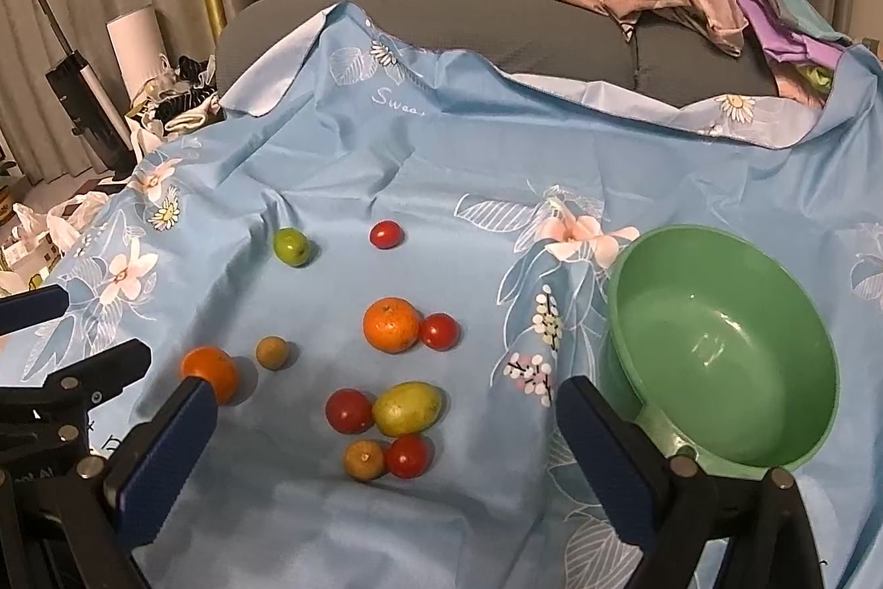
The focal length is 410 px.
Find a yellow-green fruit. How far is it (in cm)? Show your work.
Pixel: (409, 406)
Opposite edges: (373, 414), (442, 402)
Size in the image = √((442 − 373)² + (414 − 402)²) = 70 px
Physical size ≈ 4.4 cm
Depth = focal length × physical size / size in the image = 410 × 4.4 / 70 = 25.8 cm
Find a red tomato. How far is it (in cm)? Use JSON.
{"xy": [347, 409], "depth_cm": 24.7}
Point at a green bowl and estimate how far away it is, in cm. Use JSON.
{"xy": [719, 355], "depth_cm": 24.8}
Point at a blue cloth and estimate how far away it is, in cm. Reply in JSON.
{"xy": [475, 574], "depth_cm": 16.2}
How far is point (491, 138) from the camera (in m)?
0.527
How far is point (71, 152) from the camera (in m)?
1.528
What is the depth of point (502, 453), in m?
0.217
